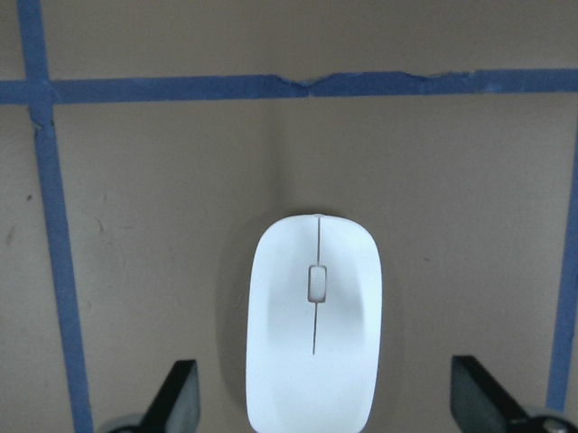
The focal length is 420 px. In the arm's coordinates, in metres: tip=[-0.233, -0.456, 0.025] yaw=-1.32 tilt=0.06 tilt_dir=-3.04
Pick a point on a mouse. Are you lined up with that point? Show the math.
Mouse: pixel (313, 317)
Where the gripper would land: (319, 342)
Offset right in the image ≈ -0.002 m
Offset up in the image ≈ 0.011 m
Image right, in the arm's axes = (cos(yaw), sin(yaw)) = (cos(-1.32), sin(-1.32)) = (0.248, -0.969)
Image up, in the arm's axes = (-sin(yaw), cos(yaw)) = (0.969, 0.248)
Move = offset right × image right + offset up × image up = -0.002 × (0.248, -0.969) + 0.011 × (0.969, 0.248) = (0.010, 0.005) m
New position = tip + move = (-0.233, -0.456) + (0.010, 0.005) = (-0.223, -0.451) m
Distance to move = √(0.010² + 0.005²) = 0.011 m
Lined up (within 0.02 m)? 0.011 < 0.02, so yes
